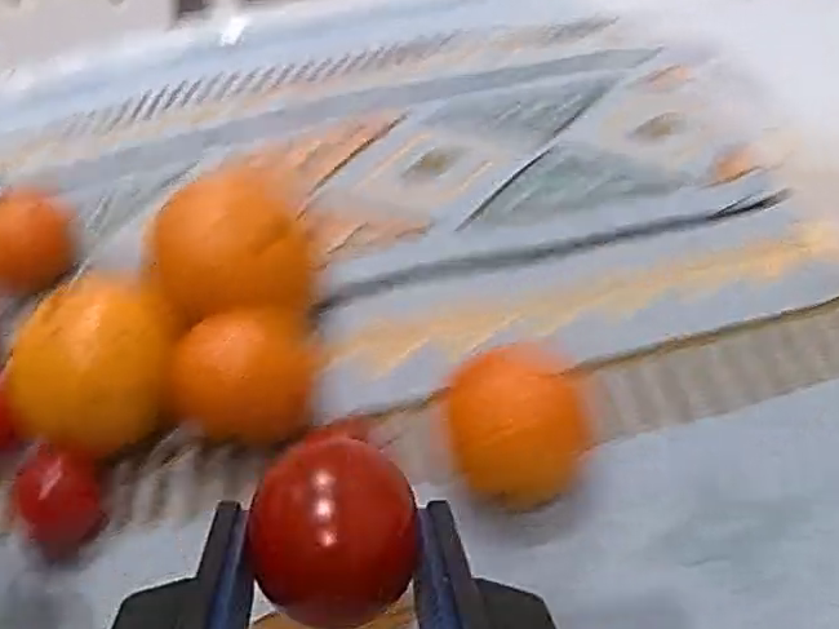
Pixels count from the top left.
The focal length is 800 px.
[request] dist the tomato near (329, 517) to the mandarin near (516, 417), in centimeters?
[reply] 9 centimeters
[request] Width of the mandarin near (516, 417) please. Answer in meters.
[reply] 0.03 meters
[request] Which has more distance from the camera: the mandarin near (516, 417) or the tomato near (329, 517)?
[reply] the mandarin
